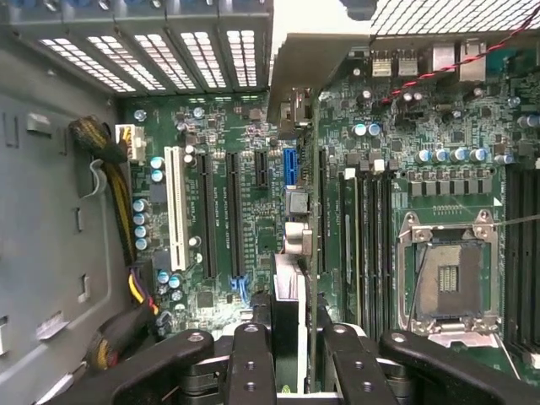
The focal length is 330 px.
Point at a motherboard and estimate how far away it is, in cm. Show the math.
Pixel: (413, 168)
Edges: (133, 220), (510, 220)
Size in pixels = 510 − 133 = 377 px
Real size ≈ 27.5 cm
Depth = focal length × real size ÷ size in pixels = 330 × 27.5 ÷ 377 = 24.1 cm
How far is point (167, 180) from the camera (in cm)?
22.6
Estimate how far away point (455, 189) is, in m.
0.237
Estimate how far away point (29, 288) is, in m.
0.143
